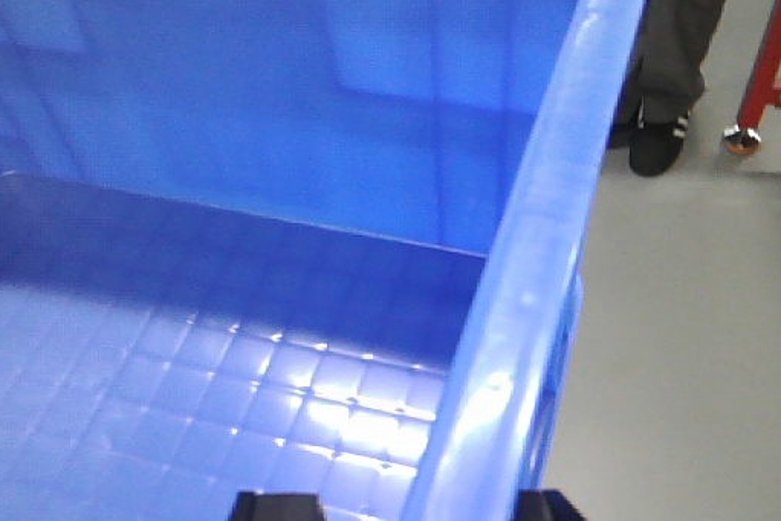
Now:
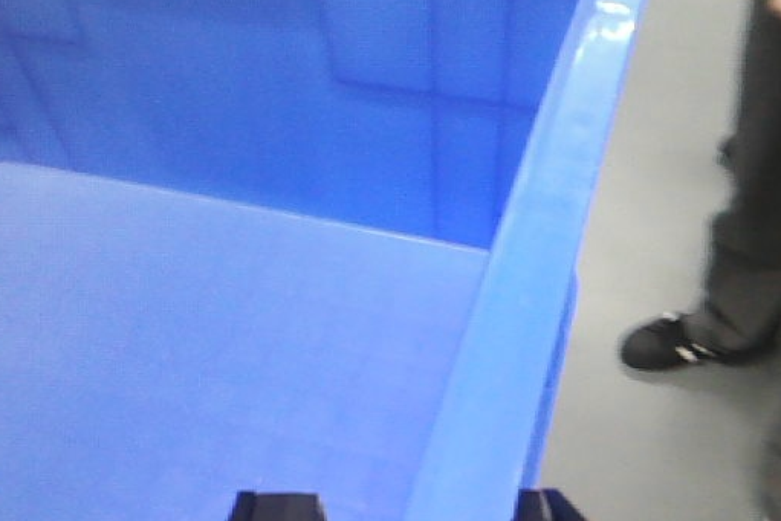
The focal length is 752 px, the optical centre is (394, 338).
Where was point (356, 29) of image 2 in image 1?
[350, 31]
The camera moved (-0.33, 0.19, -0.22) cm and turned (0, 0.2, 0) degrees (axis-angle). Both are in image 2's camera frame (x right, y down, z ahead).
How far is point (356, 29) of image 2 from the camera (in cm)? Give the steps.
In image 1: (350, 31)
Lens distortion: small
Corrected for the turn = (350, 31) rotated by (0, -0.2, 0) degrees = (347, 31)
Shift in x = 347 - 356 = -9 px, too small to triangulate
Depth ≈ 29.6 cm
